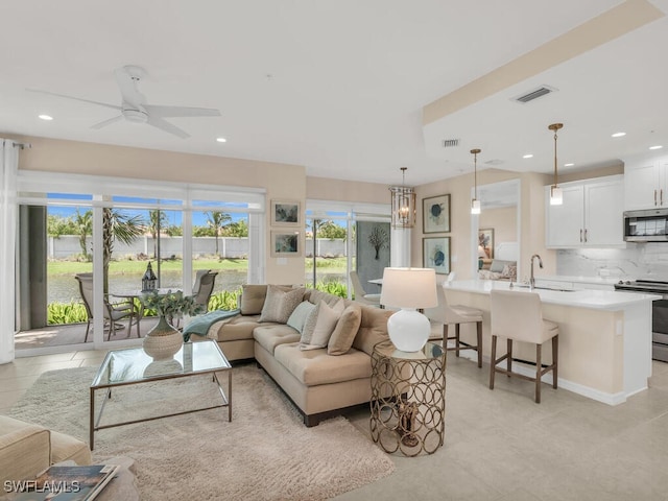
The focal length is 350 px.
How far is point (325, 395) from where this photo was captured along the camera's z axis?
2664mm

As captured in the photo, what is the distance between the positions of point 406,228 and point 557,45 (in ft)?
17.5

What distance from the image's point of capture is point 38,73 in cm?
287

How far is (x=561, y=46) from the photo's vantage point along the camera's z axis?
2.30m

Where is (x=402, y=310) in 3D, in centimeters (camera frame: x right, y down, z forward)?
(50, 44, 254)

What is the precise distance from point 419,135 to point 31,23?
146 inches

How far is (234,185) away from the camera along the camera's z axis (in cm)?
556

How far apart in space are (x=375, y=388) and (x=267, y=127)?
3164mm

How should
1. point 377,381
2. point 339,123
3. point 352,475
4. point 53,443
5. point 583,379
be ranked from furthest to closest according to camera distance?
1. point 339,123
2. point 583,379
3. point 377,381
4. point 352,475
5. point 53,443

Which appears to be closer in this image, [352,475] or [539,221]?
[352,475]

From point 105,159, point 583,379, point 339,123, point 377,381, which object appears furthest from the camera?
point 105,159

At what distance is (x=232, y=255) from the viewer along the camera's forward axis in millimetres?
5629

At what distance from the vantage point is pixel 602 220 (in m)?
5.03

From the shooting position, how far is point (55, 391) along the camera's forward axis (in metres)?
3.28

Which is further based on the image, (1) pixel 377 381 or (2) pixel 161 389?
(2) pixel 161 389

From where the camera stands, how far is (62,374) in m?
3.74

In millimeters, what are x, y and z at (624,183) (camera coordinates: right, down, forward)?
(3954, -916, 4719)

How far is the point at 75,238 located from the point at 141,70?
10.2ft

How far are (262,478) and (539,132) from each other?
394 centimetres

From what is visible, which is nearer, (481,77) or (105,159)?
(481,77)

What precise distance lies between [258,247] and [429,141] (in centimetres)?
319

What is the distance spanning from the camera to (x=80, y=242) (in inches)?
189

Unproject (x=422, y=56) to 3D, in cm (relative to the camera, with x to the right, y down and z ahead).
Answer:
(66, -145, 259)
